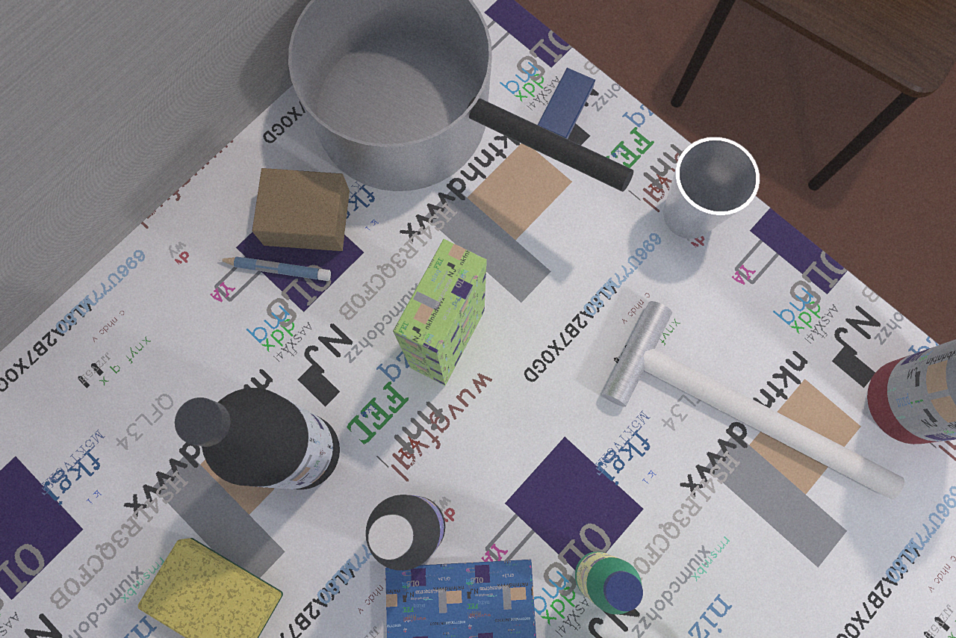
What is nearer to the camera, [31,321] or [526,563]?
[526,563]

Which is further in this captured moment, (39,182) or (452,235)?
(452,235)

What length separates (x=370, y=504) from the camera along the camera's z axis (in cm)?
77.0

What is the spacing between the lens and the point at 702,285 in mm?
823

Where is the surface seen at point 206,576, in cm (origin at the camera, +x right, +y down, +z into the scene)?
(-25.4, 24.1, 72.2)

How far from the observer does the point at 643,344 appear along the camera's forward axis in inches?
30.76

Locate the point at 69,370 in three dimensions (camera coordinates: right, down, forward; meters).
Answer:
(-0.423, 0.053, 0.801)

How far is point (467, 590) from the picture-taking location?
742mm

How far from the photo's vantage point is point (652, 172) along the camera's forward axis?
85.3cm

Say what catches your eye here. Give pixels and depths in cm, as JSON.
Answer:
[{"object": "block", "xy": [567, 102], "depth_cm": 85.2}, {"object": "cup", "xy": [709, 186], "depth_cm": 82.2}]

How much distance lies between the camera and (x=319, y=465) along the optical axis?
0.70m

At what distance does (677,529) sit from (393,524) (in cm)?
34.7

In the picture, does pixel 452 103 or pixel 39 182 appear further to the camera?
pixel 452 103

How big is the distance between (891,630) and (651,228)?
0.46 metres

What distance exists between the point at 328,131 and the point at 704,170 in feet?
1.26

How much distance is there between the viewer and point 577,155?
0.71m

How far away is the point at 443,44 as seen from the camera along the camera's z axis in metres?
0.88

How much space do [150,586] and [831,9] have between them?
4.703ft
